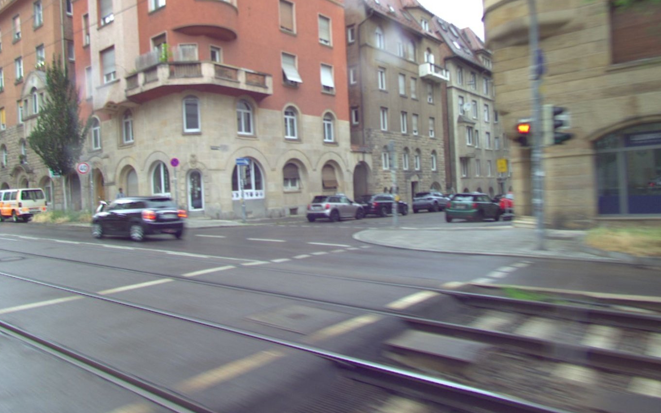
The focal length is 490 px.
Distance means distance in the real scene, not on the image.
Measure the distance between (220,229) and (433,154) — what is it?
1260 inches

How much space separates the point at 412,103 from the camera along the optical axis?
148 feet

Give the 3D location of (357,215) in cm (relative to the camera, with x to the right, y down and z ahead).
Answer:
(145, 50, 2785)

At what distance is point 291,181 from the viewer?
104 feet

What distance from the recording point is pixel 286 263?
1028 cm

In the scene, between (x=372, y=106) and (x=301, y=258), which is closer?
(x=301, y=258)

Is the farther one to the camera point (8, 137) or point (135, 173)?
point (8, 137)

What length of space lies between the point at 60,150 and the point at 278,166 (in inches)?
495

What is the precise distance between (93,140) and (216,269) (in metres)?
26.0

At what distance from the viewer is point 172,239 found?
13984mm

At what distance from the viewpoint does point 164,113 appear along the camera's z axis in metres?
25.4

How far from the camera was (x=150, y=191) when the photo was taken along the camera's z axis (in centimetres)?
2676

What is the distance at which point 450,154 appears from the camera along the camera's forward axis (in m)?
53.3

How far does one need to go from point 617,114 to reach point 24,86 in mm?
37483

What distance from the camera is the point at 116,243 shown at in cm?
1511

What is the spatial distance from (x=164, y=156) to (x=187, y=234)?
1275 cm

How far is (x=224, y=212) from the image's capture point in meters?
26.0

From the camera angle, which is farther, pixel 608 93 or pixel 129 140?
pixel 129 140

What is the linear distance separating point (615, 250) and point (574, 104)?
5594 mm

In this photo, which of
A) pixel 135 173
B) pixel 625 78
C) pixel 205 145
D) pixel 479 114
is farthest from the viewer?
pixel 479 114

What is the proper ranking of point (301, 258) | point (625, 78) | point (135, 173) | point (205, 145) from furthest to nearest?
point (135, 173) → point (205, 145) → point (625, 78) → point (301, 258)

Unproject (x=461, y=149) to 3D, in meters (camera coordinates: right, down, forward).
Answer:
(13.85, -5.98, 53.70)

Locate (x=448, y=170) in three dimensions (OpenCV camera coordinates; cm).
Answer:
(1245, -376, 5365)
